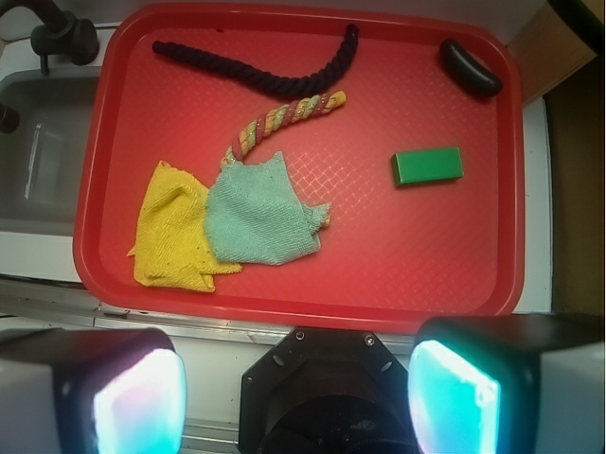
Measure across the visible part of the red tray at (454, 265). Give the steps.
Physical size ≈ 41.0 cm
Opposite edges: (87, 149), (522, 184)
Apparent size = √((522 − 87)² + (184 − 149)²) = 436 px
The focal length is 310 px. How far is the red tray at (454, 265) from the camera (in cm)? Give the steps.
Distance from the camera = focal length × physical size ÷ apparent size = 310 × 41.0 ÷ 436 = 29.2 cm
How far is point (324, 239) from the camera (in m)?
0.288
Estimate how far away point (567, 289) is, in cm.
27.4
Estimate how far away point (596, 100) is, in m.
0.239
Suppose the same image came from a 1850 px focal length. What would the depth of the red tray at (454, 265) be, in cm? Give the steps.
Distance from the camera = focal length × physical size ÷ apparent size = 1850 × 41.0 ÷ 436 = 174.0 cm
